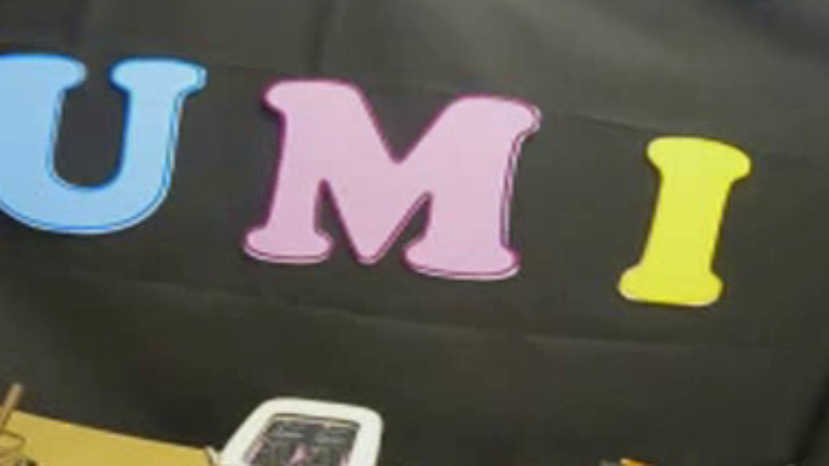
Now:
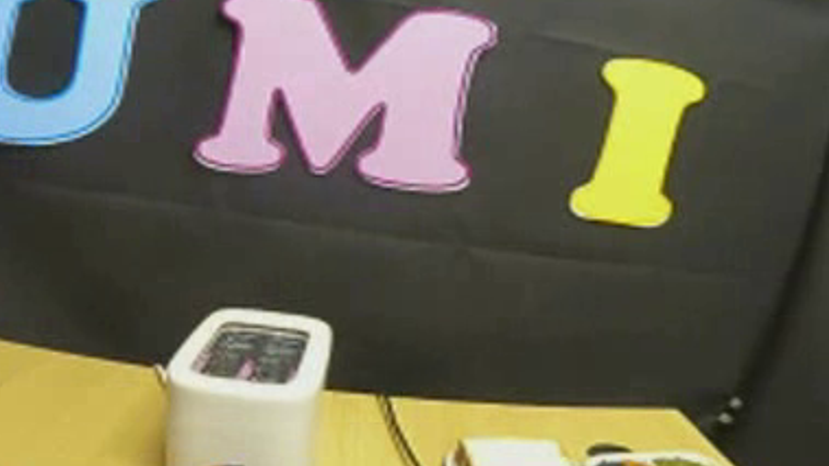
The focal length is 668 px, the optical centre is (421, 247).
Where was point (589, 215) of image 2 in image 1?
[639, 297]
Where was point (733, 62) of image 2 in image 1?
[777, 134]
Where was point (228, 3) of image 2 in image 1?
[271, 92]
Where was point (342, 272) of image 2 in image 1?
[393, 360]
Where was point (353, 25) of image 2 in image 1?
[396, 113]
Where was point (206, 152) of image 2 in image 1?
[254, 243]
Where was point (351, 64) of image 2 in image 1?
[395, 153]
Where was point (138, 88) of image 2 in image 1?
[185, 178]
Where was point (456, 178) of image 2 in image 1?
[504, 265]
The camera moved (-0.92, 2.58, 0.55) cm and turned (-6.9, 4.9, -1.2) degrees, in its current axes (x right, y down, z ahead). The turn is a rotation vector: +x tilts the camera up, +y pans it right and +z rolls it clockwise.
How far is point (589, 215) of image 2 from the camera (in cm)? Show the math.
Same point in image 1: (639, 297)
Lens distortion: too large to triangulate
Depth ≈ 89.5 cm
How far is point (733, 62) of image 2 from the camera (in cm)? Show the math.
Same point in image 1: (777, 134)
Lens distortion: too large to triangulate
Depth ≈ 86.3 cm
